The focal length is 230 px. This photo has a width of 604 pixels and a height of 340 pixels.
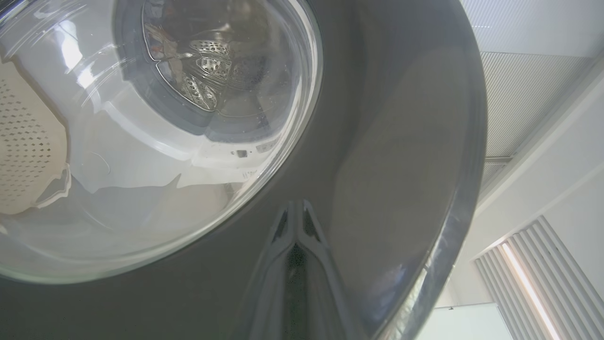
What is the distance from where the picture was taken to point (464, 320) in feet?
3.93
